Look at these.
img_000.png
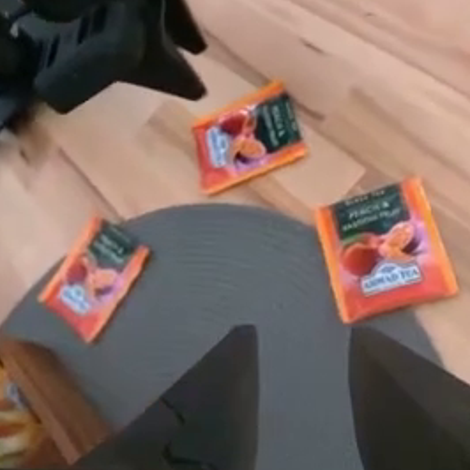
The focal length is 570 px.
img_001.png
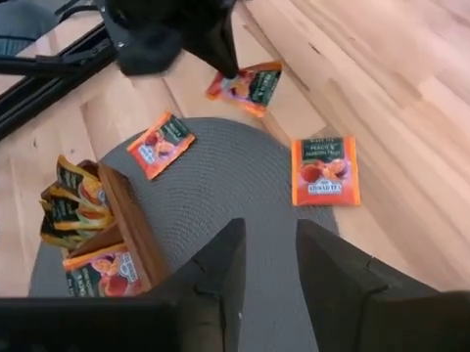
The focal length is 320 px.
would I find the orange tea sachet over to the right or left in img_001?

Right.

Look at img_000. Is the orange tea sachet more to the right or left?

Right.

